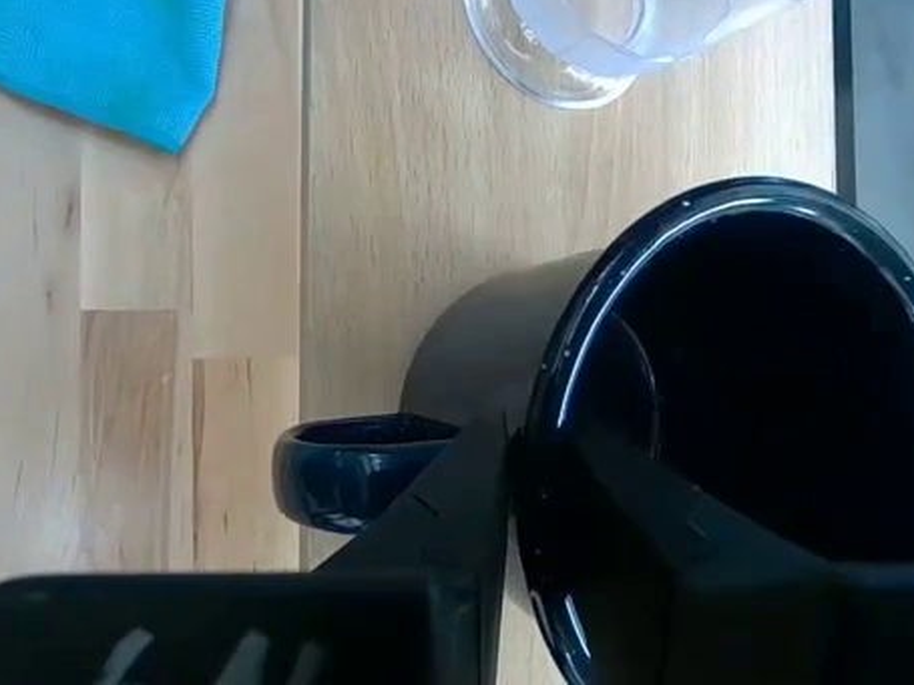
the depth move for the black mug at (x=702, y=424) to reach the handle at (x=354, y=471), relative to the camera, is closer
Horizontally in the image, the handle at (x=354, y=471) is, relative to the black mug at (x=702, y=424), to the left.
